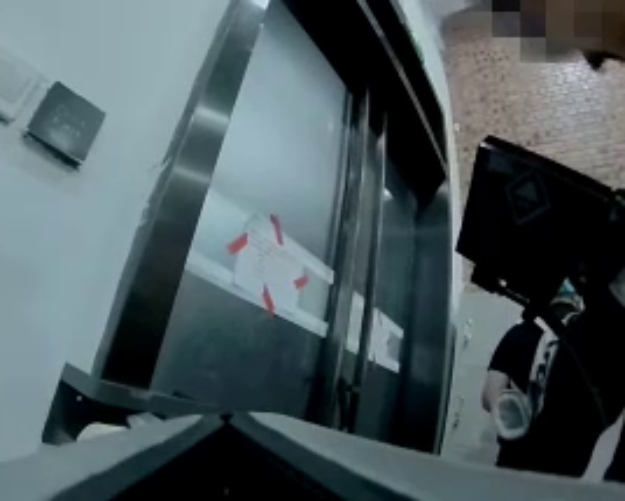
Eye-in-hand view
**Question:** If you stretched a string from the surface at (61, 66) straight to the surface at (197, 138), how long would it be, in mm?
**Answer:** Measured point to point, the surface at (61, 66) and the surface at (197, 138) are 231 mm apart.

**Question:** distance camera the surface at (204, 332)
Use mm.
**Answer:** Relative to the camera, the surface at (204, 332) sits at a depth of 784 mm.

**Question:** Which object, the surface at (339, 327) or the surface at (61, 66), has more distance to the camera?
**Answer:** Of the surface at (339, 327) and the surface at (61, 66), the more remote from the camera is the surface at (339, 327).

**Question:** What is the Euclidean distance between the surface at (192, 26) and the surface at (339, 327), in mm?
**Answer:** A string stretched from the surface at (192, 26) to the surface at (339, 327) would measure 1017 mm.

**Question:** Report the depth value at the surface at (274, 182). Use mm.
**Answer:** From where the picture was taken, the surface at (274, 182) is about 1085 mm away.

**Question:** Depth estimate for the surface at (197, 138), please. Use mm.
**Answer:** Measured from the camera, the surface at (197, 138) is 523 mm away.

**Question:** Camera-to-surface at (50, 339) range, in mm?
**Answer:** In camera coordinates, the surface at (50, 339) has a depth of 341 mm.

